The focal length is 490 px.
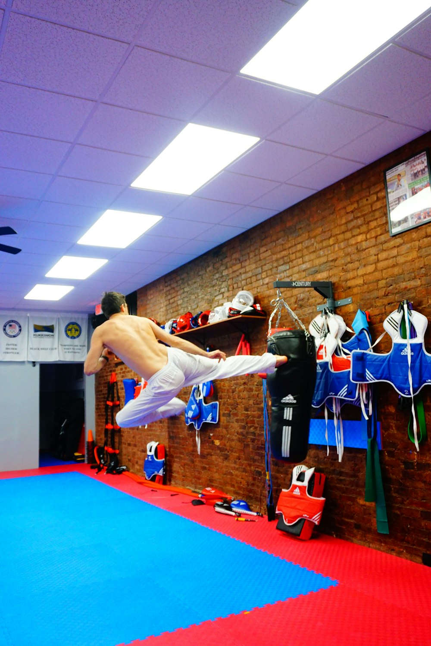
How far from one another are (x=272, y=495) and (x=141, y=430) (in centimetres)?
398

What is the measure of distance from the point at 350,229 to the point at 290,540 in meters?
2.90

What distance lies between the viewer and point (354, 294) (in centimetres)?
443

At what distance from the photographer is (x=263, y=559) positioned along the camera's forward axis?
398 centimetres

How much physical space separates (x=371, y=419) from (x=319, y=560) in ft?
3.97

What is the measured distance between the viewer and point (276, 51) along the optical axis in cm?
285

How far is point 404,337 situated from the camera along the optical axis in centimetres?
380

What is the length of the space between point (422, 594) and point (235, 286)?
12.7 ft

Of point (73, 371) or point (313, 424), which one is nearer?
point (313, 424)

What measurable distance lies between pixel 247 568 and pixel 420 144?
3.58 m

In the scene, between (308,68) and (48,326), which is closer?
(308,68)

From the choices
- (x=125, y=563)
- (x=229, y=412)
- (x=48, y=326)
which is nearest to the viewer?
(x=125, y=563)

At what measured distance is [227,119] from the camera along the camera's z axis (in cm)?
354

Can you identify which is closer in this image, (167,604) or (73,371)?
(167,604)

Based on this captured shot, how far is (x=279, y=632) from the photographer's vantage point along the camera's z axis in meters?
2.81

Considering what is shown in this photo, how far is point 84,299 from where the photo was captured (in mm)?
9344

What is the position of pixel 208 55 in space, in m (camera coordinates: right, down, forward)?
(-0.04, -1.54, 2.83)

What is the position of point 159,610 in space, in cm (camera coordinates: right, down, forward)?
(-36, 183, 312)

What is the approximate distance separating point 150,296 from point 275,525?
4710 mm

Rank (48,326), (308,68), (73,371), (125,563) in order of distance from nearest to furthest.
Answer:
(308,68)
(125,563)
(48,326)
(73,371)

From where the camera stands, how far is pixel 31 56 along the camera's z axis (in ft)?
9.07

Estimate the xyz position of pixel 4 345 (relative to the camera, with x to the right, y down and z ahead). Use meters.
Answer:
(-4.35, 0.47, 10.08)

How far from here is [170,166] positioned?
14.0 feet
